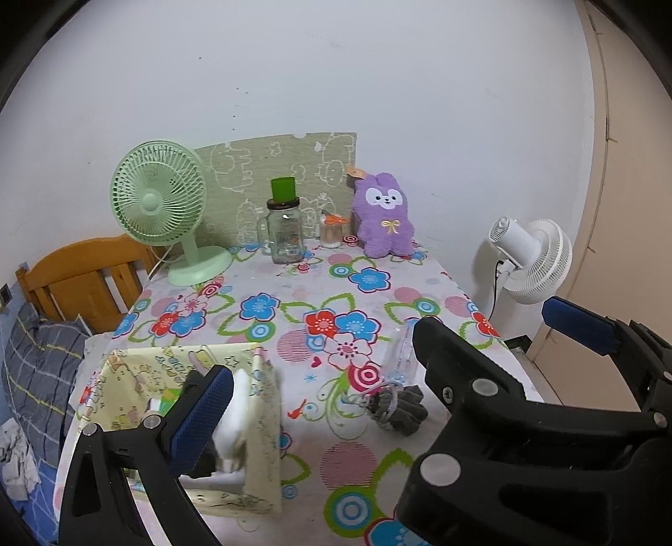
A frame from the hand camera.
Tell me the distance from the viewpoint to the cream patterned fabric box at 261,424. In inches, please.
6.9 in

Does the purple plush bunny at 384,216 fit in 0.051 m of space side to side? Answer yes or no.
no

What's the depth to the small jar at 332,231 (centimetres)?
61.4 cm

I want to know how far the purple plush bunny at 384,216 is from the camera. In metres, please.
0.567 m

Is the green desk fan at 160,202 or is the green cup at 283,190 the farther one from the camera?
the green cup

